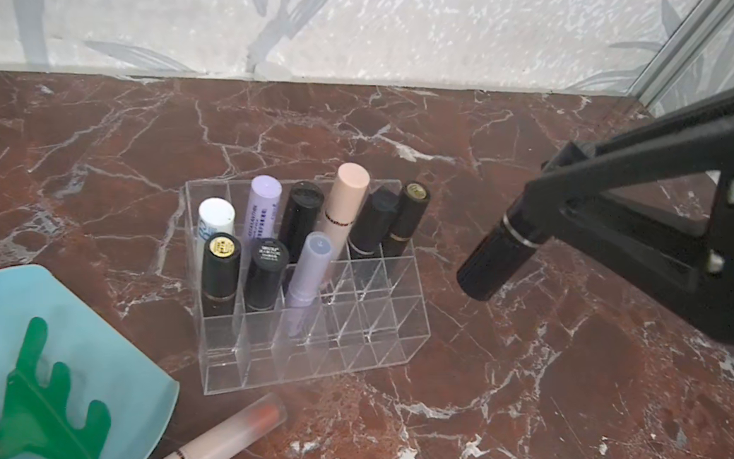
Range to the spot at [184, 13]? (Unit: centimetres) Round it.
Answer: 46 centimetres.
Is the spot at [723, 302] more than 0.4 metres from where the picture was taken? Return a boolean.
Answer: False
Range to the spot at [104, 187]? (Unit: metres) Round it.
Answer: 0.34 metres.
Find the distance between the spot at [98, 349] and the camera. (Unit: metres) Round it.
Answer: 0.26 metres.
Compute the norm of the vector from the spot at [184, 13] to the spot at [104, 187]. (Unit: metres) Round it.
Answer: 0.20 metres.
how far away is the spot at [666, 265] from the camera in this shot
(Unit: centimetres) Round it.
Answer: 17 centimetres.
